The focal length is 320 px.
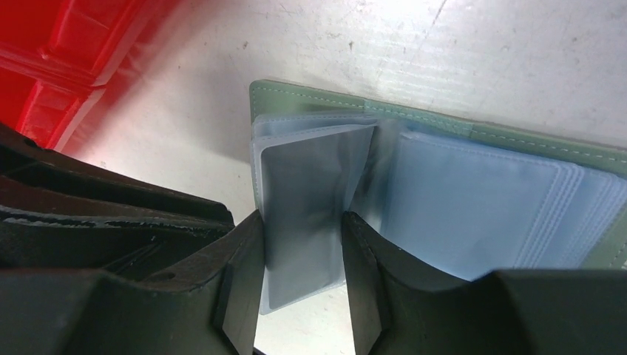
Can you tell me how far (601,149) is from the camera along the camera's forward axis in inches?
4.04

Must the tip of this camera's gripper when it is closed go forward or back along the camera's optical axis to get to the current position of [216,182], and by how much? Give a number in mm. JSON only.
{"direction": "forward", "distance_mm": 63}

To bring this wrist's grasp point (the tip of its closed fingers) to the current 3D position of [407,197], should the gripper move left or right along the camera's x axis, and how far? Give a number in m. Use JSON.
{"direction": "right", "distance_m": 0.045}

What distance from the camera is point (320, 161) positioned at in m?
0.13

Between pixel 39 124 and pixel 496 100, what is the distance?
267 mm

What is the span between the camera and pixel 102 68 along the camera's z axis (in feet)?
0.54

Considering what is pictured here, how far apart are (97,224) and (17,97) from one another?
0.543 ft

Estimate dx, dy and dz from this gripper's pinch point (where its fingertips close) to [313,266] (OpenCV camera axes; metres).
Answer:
(0.004, 0.025, 0.007)

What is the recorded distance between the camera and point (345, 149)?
5.25 inches

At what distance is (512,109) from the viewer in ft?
0.36

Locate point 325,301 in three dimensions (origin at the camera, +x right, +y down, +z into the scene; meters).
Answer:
(0.010, 0.082, 0.211)

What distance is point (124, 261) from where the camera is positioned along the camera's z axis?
0.12 m

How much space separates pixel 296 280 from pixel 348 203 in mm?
45

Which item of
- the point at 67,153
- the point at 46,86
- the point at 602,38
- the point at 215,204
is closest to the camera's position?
the point at 602,38

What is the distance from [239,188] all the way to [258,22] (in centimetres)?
9.9

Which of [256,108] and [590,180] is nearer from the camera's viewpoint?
[590,180]

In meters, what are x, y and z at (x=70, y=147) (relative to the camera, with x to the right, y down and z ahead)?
(-0.229, -0.028, 0.303)

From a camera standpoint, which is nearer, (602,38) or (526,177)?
(602,38)

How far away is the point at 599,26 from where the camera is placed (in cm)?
9.1

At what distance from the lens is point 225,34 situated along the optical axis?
0.16m

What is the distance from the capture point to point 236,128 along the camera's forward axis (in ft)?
0.59

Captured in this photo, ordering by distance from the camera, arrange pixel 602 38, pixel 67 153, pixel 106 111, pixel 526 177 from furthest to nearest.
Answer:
pixel 67 153
pixel 106 111
pixel 526 177
pixel 602 38

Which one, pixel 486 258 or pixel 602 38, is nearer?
pixel 602 38

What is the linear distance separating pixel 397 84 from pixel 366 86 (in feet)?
0.04

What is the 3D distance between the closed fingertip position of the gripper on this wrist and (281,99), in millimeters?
58

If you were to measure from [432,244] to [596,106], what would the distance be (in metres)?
0.07

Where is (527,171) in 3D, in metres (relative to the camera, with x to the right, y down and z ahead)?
(0.076, -0.002, 0.112)
